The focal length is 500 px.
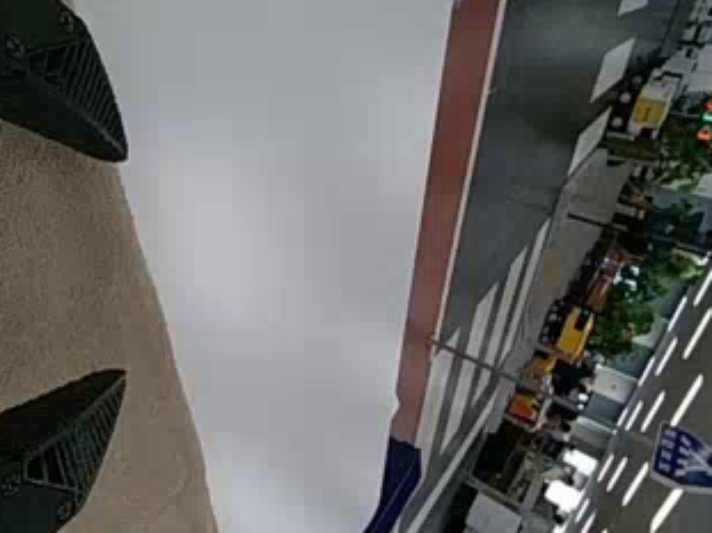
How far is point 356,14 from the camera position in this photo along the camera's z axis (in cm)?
37.5

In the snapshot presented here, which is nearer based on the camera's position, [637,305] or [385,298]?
[385,298]

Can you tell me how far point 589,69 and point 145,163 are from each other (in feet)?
19.476

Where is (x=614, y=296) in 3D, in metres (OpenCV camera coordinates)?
(4.833, 0.560, 9.713)

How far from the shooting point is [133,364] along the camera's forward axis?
0.288m

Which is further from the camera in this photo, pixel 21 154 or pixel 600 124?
pixel 600 124

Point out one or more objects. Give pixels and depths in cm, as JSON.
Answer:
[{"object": "towel", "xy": [24, 257], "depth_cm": 21.1}]

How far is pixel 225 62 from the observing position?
0.948 feet

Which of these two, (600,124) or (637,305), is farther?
(637,305)

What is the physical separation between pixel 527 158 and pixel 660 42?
7.036 meters

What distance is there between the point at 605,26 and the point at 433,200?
11.888 feet

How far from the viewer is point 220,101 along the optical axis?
0.296 m

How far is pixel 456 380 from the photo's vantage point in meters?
5.027

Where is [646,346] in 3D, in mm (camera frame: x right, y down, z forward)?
(5320, 1476, 9542)

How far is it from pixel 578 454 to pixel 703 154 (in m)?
4.889

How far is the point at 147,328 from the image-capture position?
0.945 feet

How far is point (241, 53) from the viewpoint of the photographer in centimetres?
29.7

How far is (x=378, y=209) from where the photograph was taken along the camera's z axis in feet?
1.724
